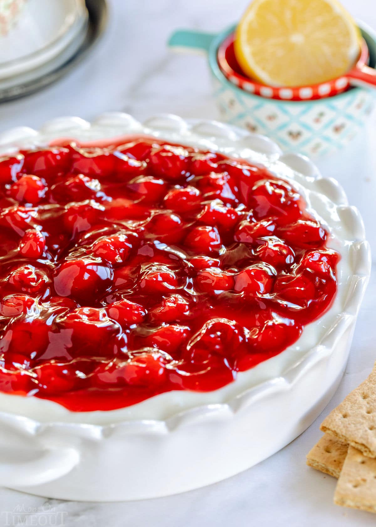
depth excess of the teal handle seen at [191, 40] over the spot at pixel [36, 389] (m): 0.207
distance from camera to the glossy red cherry seen at [133, 371] (m): 0.380
depth of the spot at pixel [237, 309] (m): 0.406
farther from lens, the spot at pixel [277, 173] or the graham cracker seen at [328, 455]: spot at pixel [277, 173]
depth of the spot at pixel [44, 68] (m): 0.623
the graham cracker seen at [328, 455] → the teal handle seen at [191, 40] length (m): 0.299
